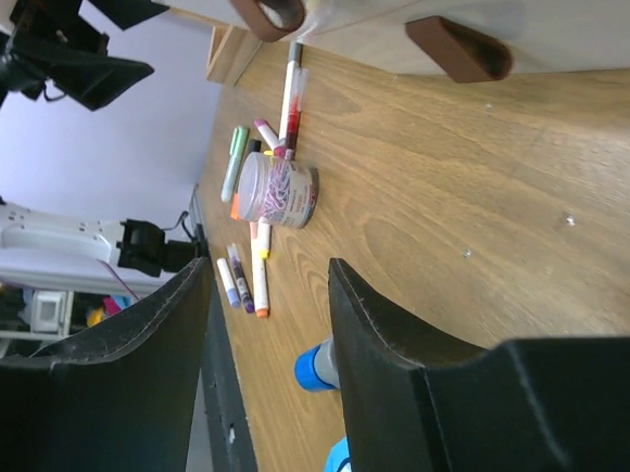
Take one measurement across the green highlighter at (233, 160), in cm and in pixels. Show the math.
Actual span ≈ 11.6 cm
Edges: (224, 200), (242, 127)
Span in pixels = sqrt((242 - 224)^2 + (200 - 127)^2) = 75 px
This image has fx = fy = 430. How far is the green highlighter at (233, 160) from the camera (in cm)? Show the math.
Distance from the camera = focal length * actual span / span in pixels = 430 * 11.6 / 75 = 66.5 cm
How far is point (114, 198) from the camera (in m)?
1.015
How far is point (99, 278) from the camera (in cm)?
98.5
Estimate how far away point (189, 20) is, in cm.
90.2
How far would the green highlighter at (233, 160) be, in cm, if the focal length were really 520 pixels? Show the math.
Distance from the camera = focal length * actual span / span in pixels = 520 * 11.6 / 75 = 80.4 cm
